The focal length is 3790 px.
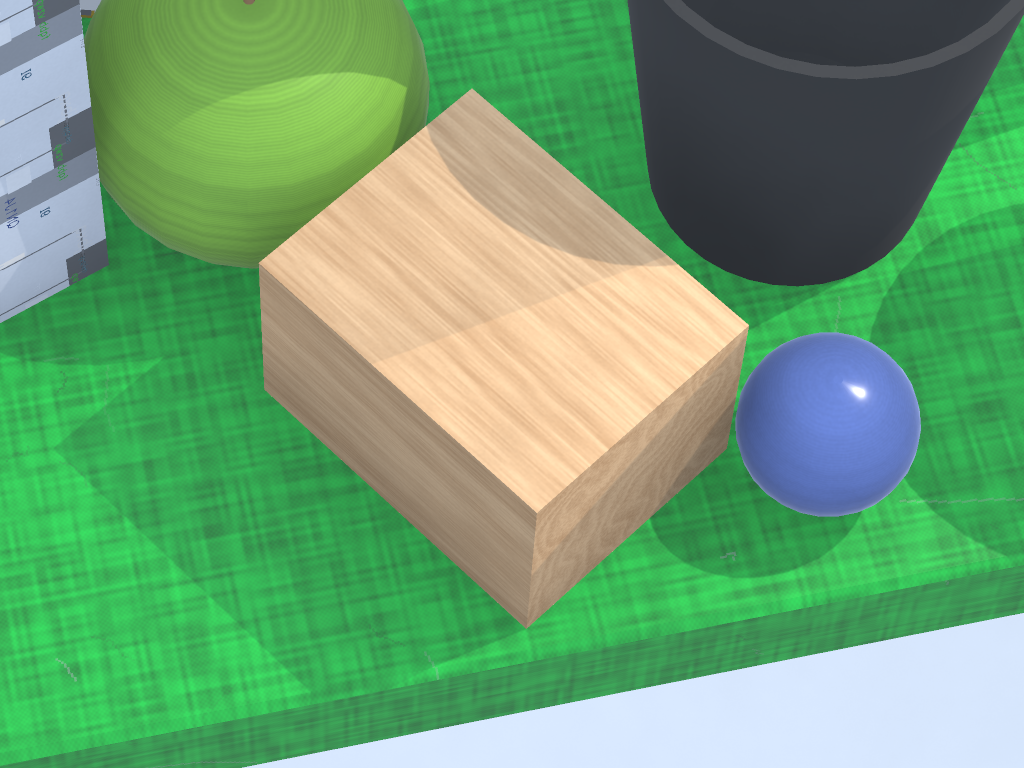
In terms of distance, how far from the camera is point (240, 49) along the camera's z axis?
798 mm

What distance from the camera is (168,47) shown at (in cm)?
80.1

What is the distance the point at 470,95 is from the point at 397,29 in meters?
0.02

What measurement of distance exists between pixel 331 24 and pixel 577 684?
0.503 feet

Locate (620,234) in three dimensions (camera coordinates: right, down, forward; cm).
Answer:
(2.3, -3.1, 79.8)

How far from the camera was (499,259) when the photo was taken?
0.79 meters

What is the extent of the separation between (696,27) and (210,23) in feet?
0.35

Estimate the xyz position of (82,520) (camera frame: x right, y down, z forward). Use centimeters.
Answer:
(-9.3, 3.0, 82.2)

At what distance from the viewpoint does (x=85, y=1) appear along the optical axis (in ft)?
2.89

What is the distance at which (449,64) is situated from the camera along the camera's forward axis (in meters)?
0.88

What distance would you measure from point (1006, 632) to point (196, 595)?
39.83 inches

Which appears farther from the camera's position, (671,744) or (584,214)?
(671,744)

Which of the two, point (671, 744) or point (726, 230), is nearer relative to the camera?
point (726, 230)

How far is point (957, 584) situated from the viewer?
82.8 centimetres

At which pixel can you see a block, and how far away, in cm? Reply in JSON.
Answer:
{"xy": [499, 355], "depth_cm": 78.3}

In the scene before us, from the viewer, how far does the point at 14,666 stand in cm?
80.4

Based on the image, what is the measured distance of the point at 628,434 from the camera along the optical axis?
2.546 ft

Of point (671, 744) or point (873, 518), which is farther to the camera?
point (671, 744)
